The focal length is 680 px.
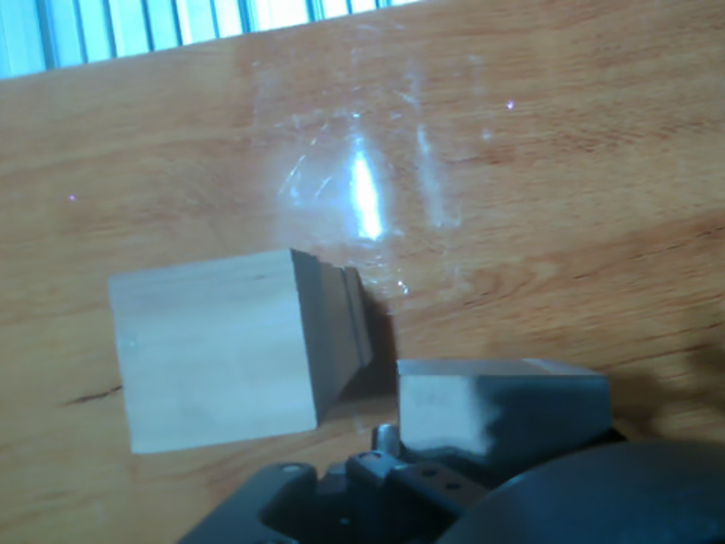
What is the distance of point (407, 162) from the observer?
449mm

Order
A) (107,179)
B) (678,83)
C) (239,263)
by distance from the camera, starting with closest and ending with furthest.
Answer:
1. (239,263)
2. (678,83)
3. (107,179)

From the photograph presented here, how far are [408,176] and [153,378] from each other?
0.876 feet

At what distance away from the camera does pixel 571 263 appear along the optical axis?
17.30 inches

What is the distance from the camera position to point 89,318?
0.467 metres

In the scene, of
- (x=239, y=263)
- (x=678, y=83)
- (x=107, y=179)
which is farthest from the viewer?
(x=107, y=179)

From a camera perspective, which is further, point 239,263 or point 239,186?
point 239,186

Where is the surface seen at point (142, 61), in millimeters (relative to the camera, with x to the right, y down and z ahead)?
(-147, -141, 464)

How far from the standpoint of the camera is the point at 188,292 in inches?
8.59

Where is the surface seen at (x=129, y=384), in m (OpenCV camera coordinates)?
(-0.074, 0.036, 0.220)

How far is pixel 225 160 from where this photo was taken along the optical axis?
0.459 m

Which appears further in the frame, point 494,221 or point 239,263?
point 494,221

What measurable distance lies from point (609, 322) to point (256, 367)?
0.293 meters

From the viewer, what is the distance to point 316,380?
0.227 m

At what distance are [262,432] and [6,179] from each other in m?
0.349

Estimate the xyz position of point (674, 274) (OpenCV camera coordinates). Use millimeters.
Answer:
(200, 1, 434)

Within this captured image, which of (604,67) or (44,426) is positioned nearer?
(604,67)

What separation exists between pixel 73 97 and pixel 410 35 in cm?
23.0

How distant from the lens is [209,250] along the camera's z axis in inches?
18.11

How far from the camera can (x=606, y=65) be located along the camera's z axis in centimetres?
43.7

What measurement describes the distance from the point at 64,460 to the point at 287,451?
152mm

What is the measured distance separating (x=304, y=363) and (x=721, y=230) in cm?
33.3

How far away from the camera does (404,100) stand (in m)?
0.449
